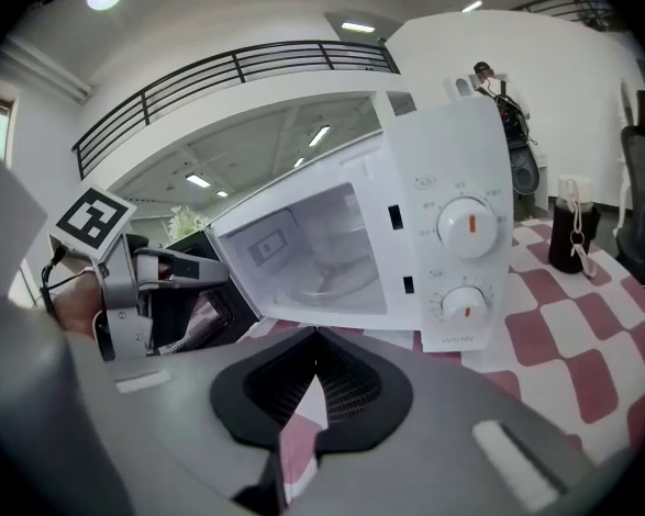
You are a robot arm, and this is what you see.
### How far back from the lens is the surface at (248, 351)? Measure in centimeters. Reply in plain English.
Estimated at 7.3 cm.

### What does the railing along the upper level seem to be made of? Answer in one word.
Metal

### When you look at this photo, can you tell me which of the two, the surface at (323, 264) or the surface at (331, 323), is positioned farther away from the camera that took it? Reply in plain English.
My answer is the surface at (323, 264).

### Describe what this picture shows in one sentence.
A gripper's wide-angle camera looks at an open white microwave on a red and white checked surface, with another gripper device on the left and a person in the background.

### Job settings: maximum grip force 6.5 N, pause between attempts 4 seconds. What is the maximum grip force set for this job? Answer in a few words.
6.5 N

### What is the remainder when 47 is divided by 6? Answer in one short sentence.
The remainder is 5.

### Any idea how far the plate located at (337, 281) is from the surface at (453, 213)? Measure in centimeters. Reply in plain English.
approx 27.4 cm

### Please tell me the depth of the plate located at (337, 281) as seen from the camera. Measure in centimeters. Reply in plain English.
I'd estimate 34.4 cm.

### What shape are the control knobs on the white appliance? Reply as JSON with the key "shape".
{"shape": "round"}

